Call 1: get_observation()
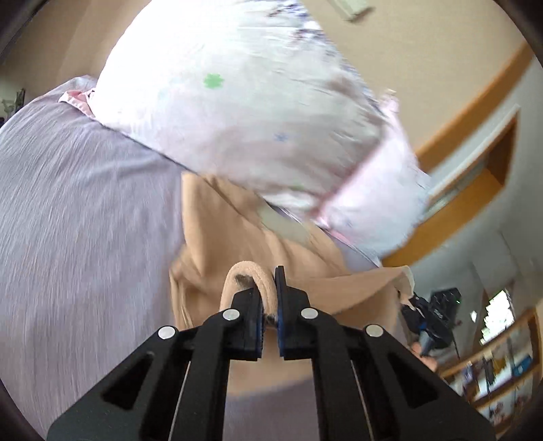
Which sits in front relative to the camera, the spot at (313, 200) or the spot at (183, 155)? the spot at (183, 155)
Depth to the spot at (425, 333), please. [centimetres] 29.1 centimeters
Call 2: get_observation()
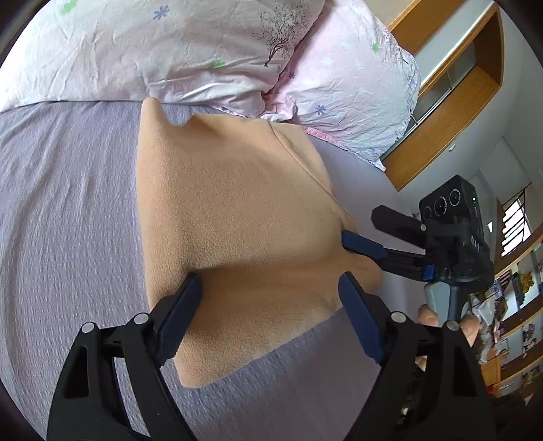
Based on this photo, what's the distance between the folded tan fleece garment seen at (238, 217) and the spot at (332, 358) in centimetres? 15.3 centimeters
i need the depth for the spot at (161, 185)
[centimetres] 11.1 centimeters
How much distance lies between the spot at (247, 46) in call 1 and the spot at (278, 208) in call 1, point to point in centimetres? 31.9 centimeters
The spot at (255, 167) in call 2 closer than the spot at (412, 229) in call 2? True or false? false
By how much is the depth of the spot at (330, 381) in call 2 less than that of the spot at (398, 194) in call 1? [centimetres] 39.7 centimeters
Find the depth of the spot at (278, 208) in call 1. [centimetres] 44.3 centimeters
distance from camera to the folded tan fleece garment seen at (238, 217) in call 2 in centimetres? 13.3 centimeters
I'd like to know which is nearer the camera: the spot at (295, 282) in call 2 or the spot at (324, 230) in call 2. the spot at (295, 282) in call 2
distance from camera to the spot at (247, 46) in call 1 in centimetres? 22.6 centimeters
